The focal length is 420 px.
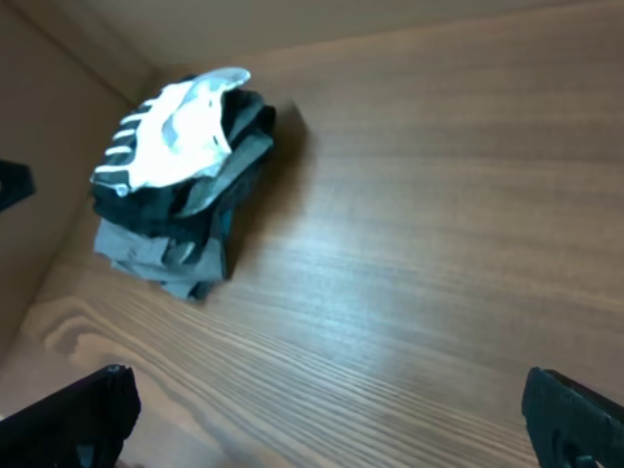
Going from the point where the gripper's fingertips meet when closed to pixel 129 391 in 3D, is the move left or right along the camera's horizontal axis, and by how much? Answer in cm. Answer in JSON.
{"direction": "left", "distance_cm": 4.5}

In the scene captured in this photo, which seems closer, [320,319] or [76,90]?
[320,319]

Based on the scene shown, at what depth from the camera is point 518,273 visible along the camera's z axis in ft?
1.377

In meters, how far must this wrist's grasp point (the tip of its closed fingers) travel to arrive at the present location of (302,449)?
0.417

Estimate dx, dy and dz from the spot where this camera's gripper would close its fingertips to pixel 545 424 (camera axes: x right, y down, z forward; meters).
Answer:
(0.045, 0.005, -0.009)

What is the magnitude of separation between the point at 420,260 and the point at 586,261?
0.165m

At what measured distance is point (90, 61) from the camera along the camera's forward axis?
2.940ft

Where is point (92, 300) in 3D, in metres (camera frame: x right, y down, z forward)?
(-0.388, 0.119, 0.763)

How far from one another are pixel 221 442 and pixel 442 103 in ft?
1.686

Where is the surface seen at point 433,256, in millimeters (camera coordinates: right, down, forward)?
(138, 26, 473)

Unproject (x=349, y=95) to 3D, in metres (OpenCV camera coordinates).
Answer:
(0.058, -0.213, 0.647)

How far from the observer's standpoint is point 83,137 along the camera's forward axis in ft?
2.962

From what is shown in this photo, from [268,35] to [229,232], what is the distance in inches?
15.20

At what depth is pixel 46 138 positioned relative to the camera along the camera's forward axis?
84.7 cm

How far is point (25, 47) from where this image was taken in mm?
803

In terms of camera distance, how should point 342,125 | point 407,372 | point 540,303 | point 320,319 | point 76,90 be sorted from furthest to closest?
point 76,90 → point 342,125 → point 320,319 → point 407,372 → point 540,303

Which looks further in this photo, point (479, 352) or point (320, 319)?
point (320, 319)

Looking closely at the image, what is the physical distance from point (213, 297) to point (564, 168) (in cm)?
47.9

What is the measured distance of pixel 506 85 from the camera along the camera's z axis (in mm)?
514

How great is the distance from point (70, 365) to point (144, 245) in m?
0.277

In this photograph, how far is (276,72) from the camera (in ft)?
2.515

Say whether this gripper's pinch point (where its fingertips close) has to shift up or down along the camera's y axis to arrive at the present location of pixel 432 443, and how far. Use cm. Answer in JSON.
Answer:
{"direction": "down", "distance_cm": 16.7}

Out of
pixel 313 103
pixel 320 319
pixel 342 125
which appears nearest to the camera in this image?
pixel 320 319

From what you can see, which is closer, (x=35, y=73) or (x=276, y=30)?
(x=276, y=30)

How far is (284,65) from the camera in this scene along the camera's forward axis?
2.502 feet

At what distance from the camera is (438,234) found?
0.481m

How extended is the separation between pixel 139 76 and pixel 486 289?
2.959ft
